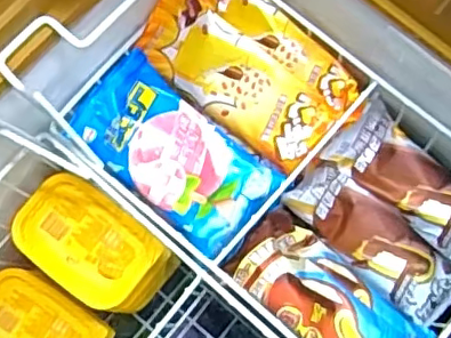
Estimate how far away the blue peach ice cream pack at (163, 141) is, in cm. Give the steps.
Edges: (94, 85), (249, 218)
Physical span: about 17.3 cm
Span in the image = sqrt((249 - 94)^2 + (218 - 85)^2) = 204 px
Focal length: about 650 px
Distance = focal length * physical span / span in the image = 650 * 17.3 / 204 = 55.1 cm
